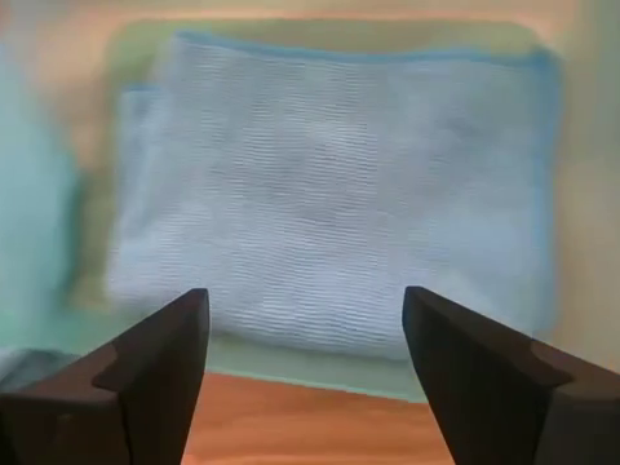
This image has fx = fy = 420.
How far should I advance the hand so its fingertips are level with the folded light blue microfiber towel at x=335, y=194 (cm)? Something like 11.3 cm.
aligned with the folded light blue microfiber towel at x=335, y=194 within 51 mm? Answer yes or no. Yes.
